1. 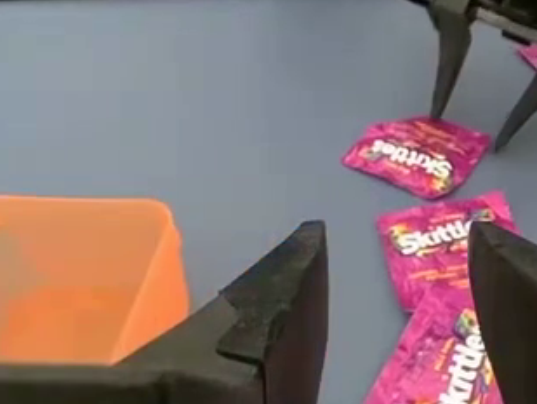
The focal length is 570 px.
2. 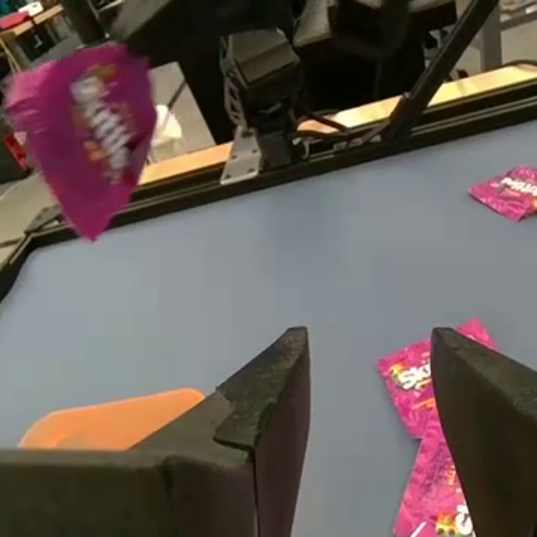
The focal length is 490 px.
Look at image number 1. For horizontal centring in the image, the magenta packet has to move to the left.
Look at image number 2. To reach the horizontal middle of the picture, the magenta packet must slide right.
